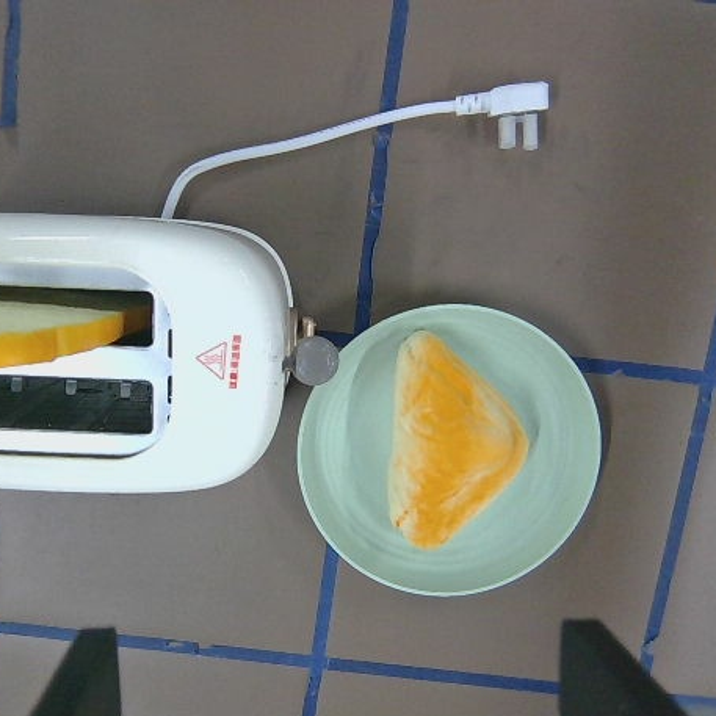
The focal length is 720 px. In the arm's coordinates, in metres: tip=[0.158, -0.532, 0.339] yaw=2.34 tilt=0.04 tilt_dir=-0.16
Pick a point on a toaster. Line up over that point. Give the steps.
Toaster: pixel (231, 406)
Going straight down, the gripper lands at: (315, 408)
Gap right in the picture ≈ -0.041 m
Gap up in the picture ≈ 0.024 m
Picture right, in the arm's axes = (cos(yaw), sin(yaw)) = (cos(2.34), sin(2.34)) = (-0.696, 0.718)
Picture up, in the arm's axes = (-sin(yaw), cos(yaw)) = (-0.718, -0.696)
Move = gap right · picture right + gap up · picture up = -0.041 · (-0.696, 0.718) + 0.024 · (-0.718, -0.696) = (0.011, -0.046) m
New position = tip + move = (0.158, -0.532) + (0.011, -0.046) = (0.169, -0.578) m
Distance to move = √(0.011² + (-0.046)²) = 0.047 m
Lined up to begin with (within 0.02 m)? 0.047 ≥ 0.02, so no
